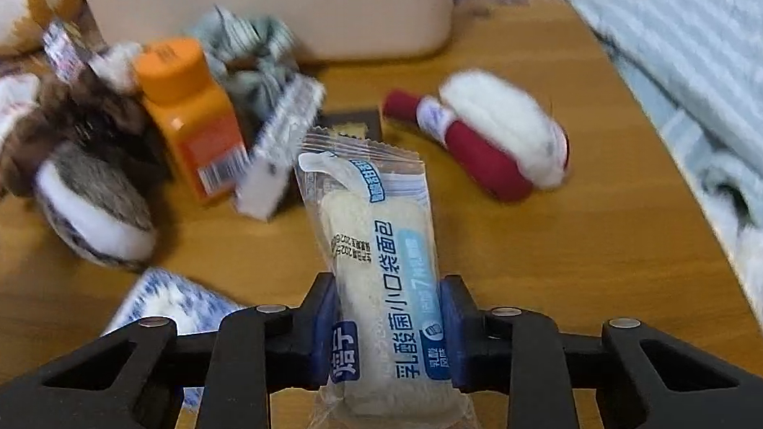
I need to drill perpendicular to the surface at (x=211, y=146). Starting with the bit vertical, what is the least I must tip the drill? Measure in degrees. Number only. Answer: 90
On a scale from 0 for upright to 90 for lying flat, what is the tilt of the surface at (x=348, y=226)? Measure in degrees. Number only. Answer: 65
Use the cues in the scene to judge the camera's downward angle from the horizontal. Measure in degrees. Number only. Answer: 46
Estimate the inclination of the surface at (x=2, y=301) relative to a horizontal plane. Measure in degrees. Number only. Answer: 0
